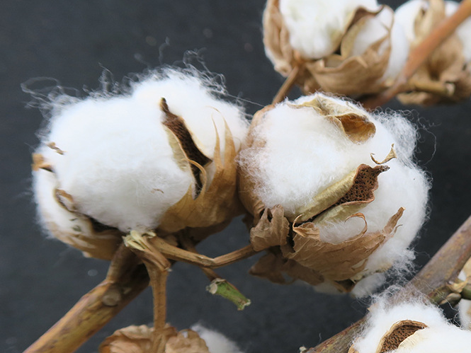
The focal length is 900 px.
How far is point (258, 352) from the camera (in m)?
0.29
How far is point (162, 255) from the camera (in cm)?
21.8
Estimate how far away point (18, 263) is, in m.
0.31
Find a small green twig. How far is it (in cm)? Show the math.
Pixel: (228, 293)
Opposite edges: (210, 282), (248, 305)
Size in the image = sqrt((248 - 210)^2 + (305 - 282)^2) = 44 px
Real size ≈ 1.1 cm
Depth = focal length * real size / size in the image = 900 * 1.1 / 44 = 22.5 cm
